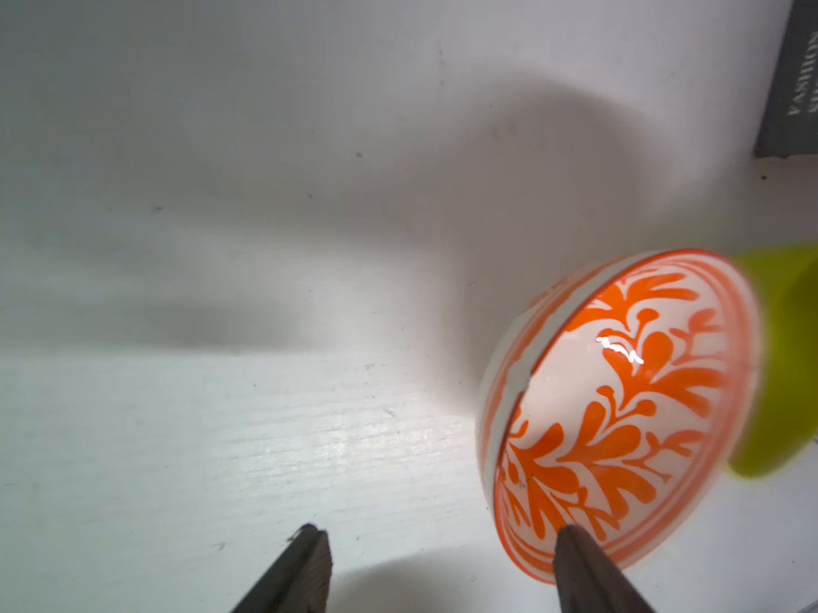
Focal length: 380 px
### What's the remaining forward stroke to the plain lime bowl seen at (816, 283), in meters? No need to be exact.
0.11m

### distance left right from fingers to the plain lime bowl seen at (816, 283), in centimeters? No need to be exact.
18cm to the right

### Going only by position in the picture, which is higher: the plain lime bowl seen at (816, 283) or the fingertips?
the plain lime bowl seen at (816, 283)

